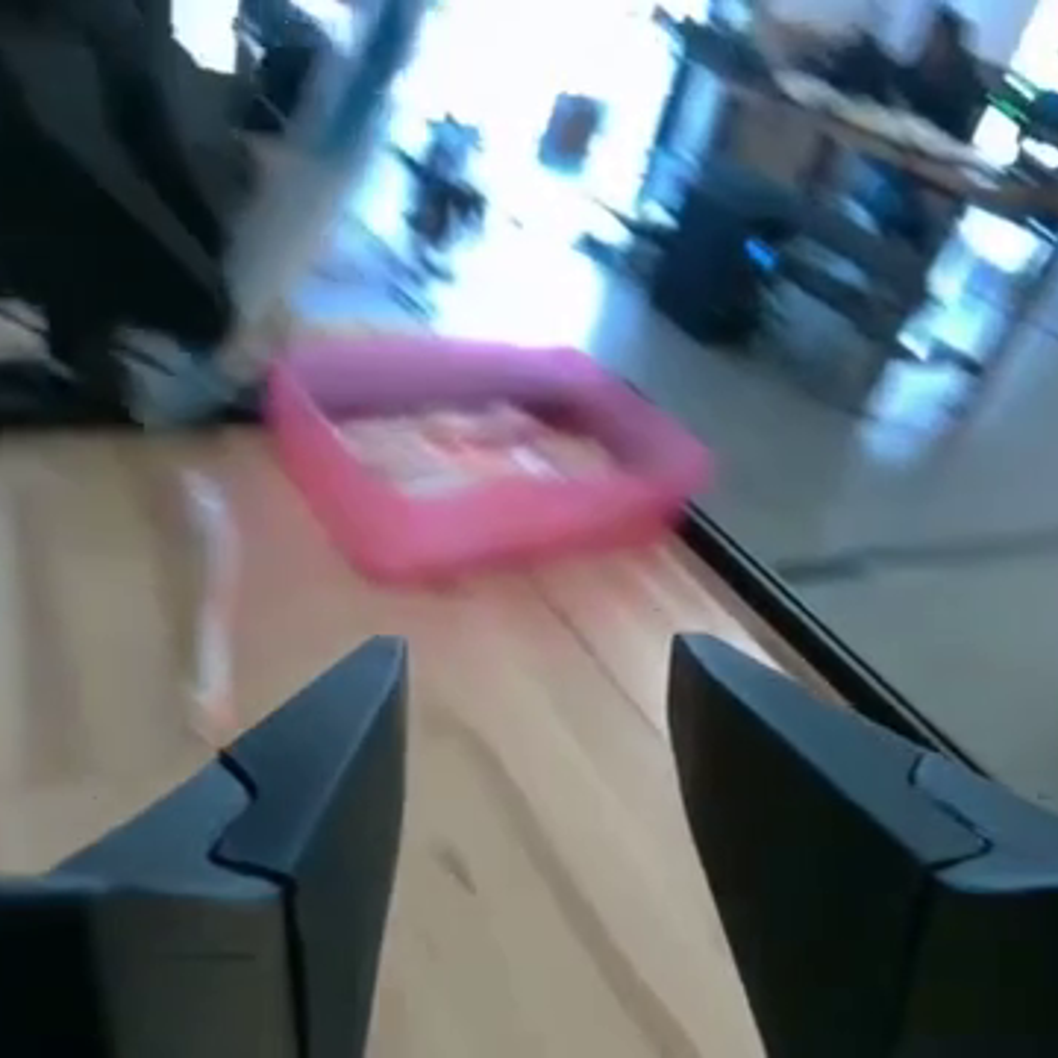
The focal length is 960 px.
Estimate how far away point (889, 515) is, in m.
2.71
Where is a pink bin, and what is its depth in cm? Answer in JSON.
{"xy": [409, 539], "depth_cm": 53.1}
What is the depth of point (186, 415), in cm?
64.6
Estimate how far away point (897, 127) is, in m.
3.18
